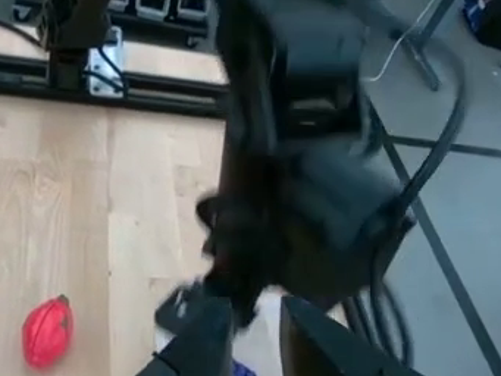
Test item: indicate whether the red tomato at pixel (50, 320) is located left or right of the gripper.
Left.
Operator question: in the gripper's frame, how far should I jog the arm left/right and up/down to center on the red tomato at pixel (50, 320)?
167 mm left / 189 mm down.
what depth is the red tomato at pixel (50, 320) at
469 mm.
